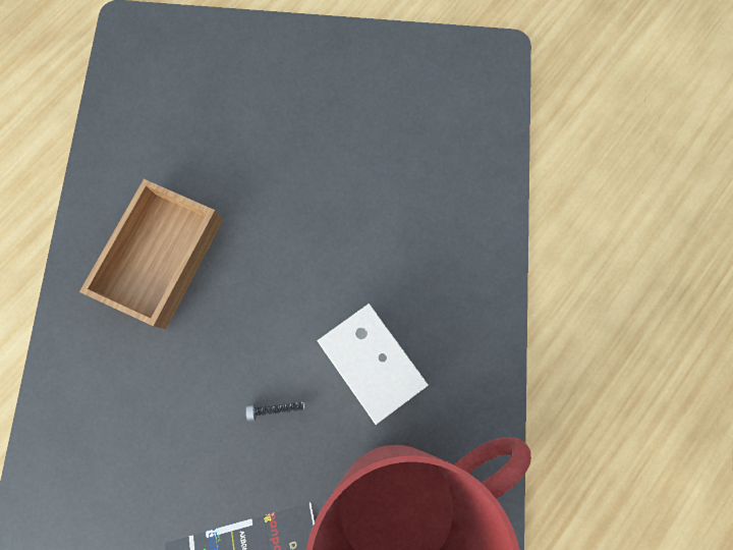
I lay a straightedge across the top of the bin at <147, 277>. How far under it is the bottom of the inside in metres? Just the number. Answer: 0.02
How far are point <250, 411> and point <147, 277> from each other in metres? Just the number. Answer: 0.13
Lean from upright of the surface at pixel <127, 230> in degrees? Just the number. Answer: 1
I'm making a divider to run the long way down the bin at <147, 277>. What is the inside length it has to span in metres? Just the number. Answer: 0.08
